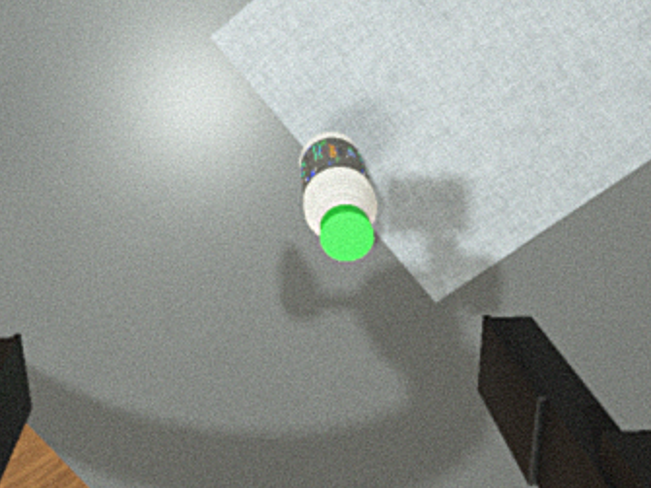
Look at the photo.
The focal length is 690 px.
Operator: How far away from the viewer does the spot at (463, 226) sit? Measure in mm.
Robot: 552
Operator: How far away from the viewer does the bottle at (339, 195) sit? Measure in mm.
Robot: 411
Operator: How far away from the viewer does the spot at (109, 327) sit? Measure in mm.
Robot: 574
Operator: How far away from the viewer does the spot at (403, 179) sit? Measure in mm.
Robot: 533
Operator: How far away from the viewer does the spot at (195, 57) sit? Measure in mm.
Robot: 483
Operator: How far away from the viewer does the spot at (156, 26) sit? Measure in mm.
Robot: 471
